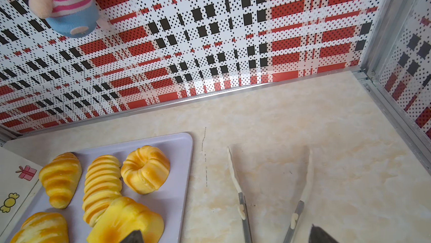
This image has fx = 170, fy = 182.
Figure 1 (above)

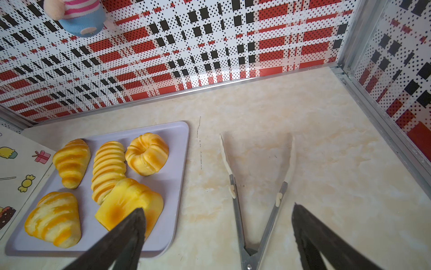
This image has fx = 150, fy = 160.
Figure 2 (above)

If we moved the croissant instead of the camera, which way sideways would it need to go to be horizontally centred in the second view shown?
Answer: right
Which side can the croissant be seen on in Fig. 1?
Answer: left
